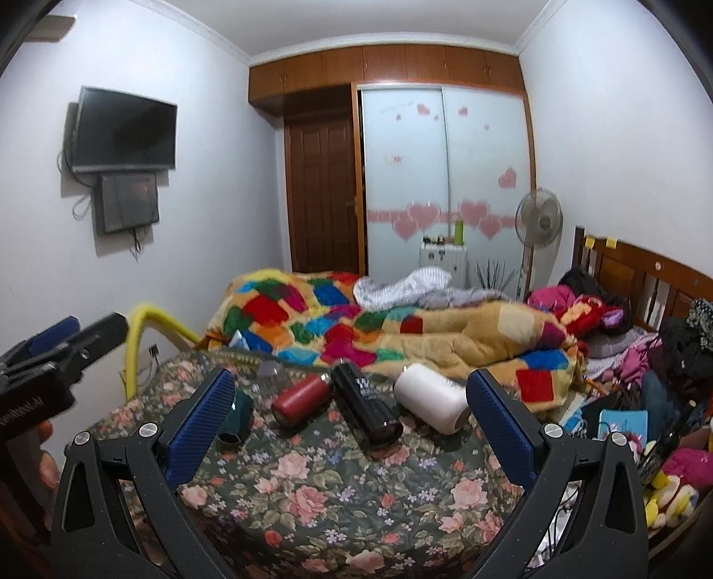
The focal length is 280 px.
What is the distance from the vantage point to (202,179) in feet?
5.374

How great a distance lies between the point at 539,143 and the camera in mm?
1595

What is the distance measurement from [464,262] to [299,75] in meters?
2.176

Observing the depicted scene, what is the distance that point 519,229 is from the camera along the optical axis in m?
1.563

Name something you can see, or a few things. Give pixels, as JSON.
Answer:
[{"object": "wooden headboard", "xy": [646, 272]}]

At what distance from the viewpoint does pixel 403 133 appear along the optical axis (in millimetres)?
1962

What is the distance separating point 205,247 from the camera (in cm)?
178.0

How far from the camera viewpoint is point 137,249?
1149mm

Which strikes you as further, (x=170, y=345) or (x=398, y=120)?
(x=398, y=120)

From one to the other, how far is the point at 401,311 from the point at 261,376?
0.621 meters

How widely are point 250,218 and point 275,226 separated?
1.815 feet

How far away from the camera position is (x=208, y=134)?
1603 millimetres

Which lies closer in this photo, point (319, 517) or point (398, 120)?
point (319, 517)

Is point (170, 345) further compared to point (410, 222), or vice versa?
point (410, 222)

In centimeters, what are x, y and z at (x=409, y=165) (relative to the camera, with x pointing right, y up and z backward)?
(50.9, 105.7, -204.6)

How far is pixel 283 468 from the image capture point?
365 mm

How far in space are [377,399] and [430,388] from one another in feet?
0.296

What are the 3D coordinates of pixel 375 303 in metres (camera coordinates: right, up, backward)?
(0.116, -0.038, -1.148)
